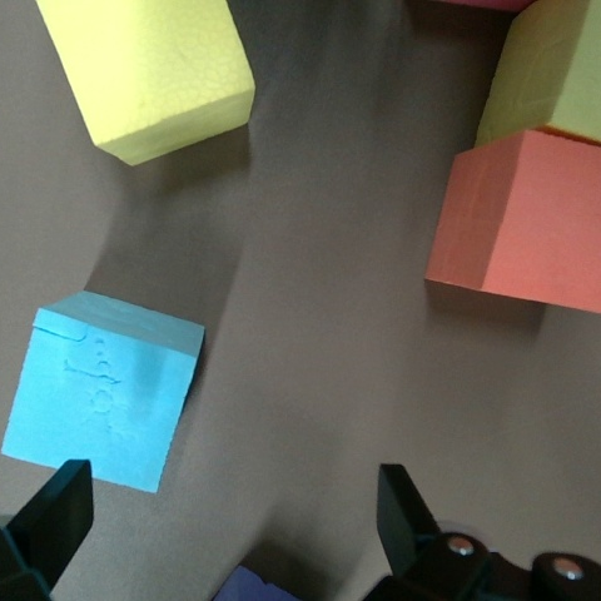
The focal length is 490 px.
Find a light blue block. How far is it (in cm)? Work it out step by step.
Position in the image: (108, 363)
Edges: (22, 367), (181, 408)
Size in pixels = √((181 - 22)² + (408 - 367)²) = 164 px
Real size ≈ 6.1 cm
Distance from the camera = focal length × real size / size in pixels = 490 × 6.1 / 164 = 18.2 cm
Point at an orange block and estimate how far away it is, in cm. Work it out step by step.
Position in the image: (545, 213)
Edges: (527, 298), (564, 140)
Size in pixels = √((564 - 527)² + (298 - 140)²) = 162 px
Real size ≈ 6.1 cm
Distance from the camera = focal length × real size / size in pixels = 490 × 6.1 / 162 = 18.5 cm
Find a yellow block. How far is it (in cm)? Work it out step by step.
Position in the image: (158, 71)
Edges: (71, 88), (234, 27)
Size in pixels = √((234 - 71)² + (88 - 27)²) = 174 px
Real size ≈ 5.9 cm
Distance from the camera = focal length × real size / size in pixels = 490 × 5.9 / 174 = 16.6 cm
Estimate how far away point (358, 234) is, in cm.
24.0
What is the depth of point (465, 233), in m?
0.212
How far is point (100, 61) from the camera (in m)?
0.162
